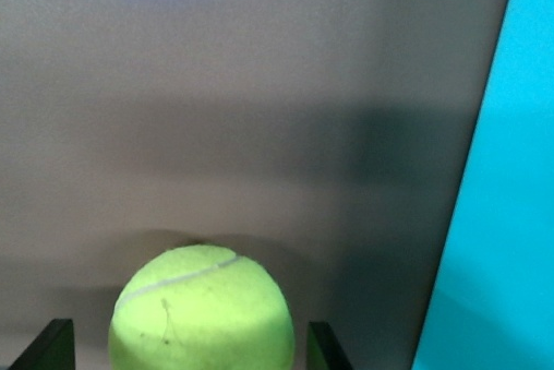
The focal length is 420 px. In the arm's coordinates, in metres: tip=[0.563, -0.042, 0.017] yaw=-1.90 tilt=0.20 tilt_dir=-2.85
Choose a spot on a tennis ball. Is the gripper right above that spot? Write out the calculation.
Tennis ball: pixel (201, 336)
Going straight down, the gripper lands at: (194, 333)
Error right in the image ≈ 0.001 m
Error up in the image ≈ 0.022 m
Image right, in the arm's axes = (cos(yaw), sin(yaw)) = (cos(-1.90), sin(-1.90)) = (-0.323, -0.946)
Image up, in the arm's axes = (-sin(yaw), cos(yaw)) = (0.946, -0.323)
Move = error right · image right + error up · image up = 0.001 · (-0.323, -0.946) + 0.022 · (0.946, -0.323) = (0.020, -0.008) m
Target = tip + move = (0.563, -0.042) + (0.020, -0.008) = (0.583, -0.050) m
Distance to move = √(0.020² + (-0.008)²) = 0.022 m
Lined up (within 0.02 m)? 0.022 ≥ 0.02, so no
